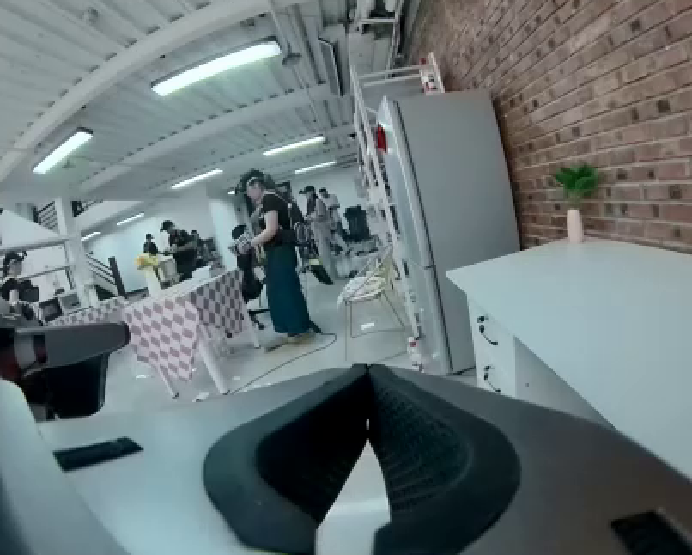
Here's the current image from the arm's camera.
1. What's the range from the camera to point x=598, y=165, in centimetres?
60.7 cm
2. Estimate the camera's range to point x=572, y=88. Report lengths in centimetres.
56.9 cm
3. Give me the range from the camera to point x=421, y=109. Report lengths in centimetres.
102.0 cm
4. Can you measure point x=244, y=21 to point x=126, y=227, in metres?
4.657 m
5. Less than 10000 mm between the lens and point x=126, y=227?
yep
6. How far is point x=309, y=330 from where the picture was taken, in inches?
98.3 in
